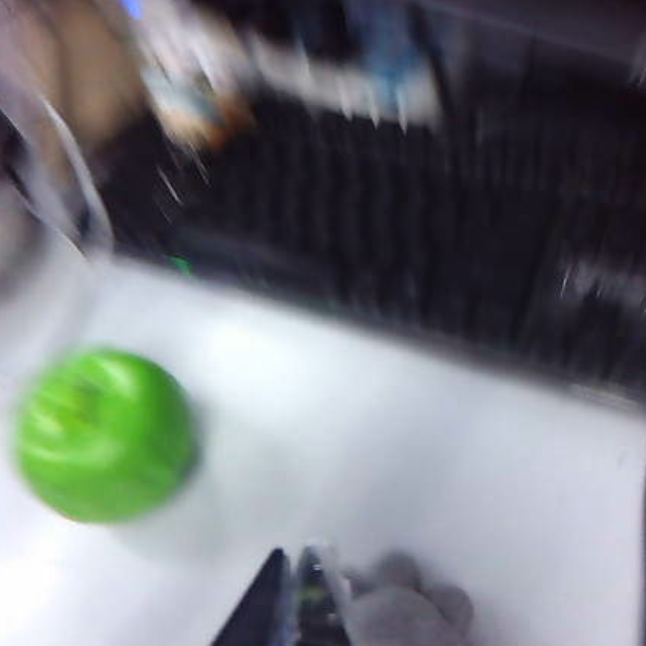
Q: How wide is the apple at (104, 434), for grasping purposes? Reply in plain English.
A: 8.1 centimetres, roughly.
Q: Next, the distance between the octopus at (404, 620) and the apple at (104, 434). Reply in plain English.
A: Around 15.0 centimetres, point to point.
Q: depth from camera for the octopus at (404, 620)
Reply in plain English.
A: Close to 27.6 centimetres.
